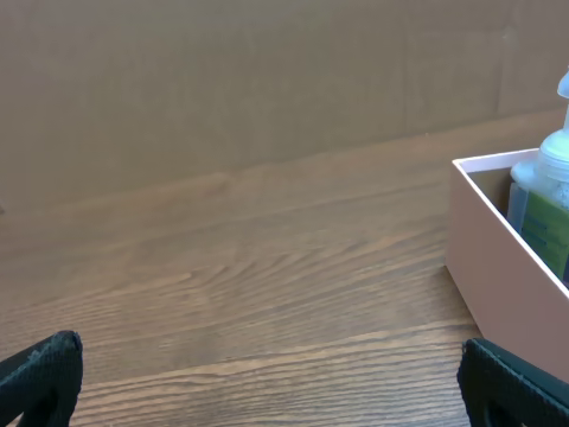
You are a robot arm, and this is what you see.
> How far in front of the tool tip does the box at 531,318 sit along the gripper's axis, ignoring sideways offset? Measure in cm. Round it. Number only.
9
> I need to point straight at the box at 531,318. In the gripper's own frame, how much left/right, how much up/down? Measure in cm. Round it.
right: 14 and down: 7
